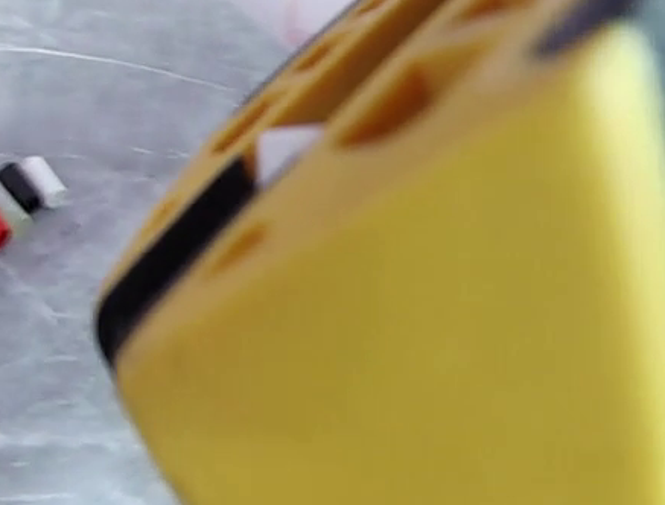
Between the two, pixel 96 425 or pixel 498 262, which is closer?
pixel 498 262

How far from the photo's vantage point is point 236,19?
581 millimetres

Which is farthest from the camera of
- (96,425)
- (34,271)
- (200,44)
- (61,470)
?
(200,44)

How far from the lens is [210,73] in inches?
19.94

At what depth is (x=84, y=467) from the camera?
0.28m

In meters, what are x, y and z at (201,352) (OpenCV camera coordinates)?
(-0.008, 0.006, 0.036)

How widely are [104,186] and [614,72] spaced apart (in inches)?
15.43

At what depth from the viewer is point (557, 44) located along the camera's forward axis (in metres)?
0.03

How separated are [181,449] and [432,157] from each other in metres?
0.03

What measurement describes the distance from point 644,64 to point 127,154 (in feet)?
1.37

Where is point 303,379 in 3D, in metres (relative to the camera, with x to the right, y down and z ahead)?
(-0.002, 0.007, 0.034)

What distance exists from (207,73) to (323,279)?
507mm

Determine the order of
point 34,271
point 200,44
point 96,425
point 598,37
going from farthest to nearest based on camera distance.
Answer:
point 200,44, point 34,271, point 96,425, point 598,37

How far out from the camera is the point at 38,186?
0.34m

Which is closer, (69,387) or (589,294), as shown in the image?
(589,294)

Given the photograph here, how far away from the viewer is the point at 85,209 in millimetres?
365

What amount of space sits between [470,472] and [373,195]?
0.62 inches

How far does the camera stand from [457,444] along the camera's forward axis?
0.106ft

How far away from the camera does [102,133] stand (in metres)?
0.41

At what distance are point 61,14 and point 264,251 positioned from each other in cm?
52.0

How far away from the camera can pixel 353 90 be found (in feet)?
0.20

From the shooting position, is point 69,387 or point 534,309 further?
point 69,387

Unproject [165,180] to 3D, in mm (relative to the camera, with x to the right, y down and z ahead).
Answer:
(-111, -48, 411)
